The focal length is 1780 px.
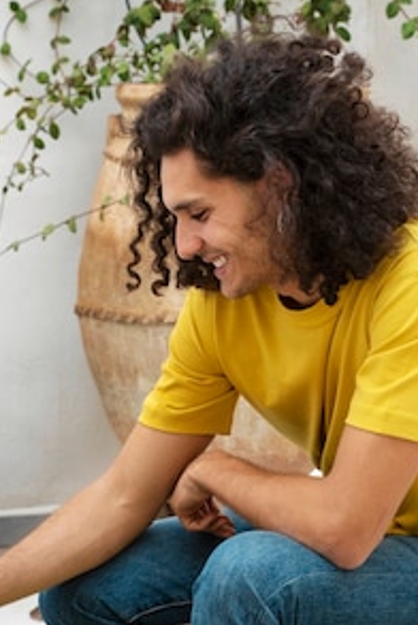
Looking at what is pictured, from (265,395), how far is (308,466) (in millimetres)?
1708

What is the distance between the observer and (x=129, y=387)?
3988 mm

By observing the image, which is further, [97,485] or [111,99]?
[111,99]

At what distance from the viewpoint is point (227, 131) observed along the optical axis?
2.01 m

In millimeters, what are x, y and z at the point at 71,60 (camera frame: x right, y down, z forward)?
(-329, -600, 4227)

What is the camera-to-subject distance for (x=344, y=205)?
203cm

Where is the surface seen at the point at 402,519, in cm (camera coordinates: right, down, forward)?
(23, 25, 217)

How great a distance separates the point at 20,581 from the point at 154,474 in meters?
0.23

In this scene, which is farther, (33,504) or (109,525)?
(33,504)

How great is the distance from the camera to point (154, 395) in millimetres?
2285

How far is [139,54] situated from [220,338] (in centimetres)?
205

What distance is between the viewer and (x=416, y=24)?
3.91 meters

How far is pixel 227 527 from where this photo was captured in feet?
7.57

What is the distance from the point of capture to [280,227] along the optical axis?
2.03 m

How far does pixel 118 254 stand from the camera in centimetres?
395

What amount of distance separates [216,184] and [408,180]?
25 centimetres

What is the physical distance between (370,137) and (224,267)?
23cm

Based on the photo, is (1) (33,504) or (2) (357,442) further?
(1) (33,504)

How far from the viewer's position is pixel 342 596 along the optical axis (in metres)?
2.03

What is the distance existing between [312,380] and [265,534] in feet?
0.67

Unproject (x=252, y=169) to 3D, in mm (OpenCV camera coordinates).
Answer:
(50, -162, 2017)
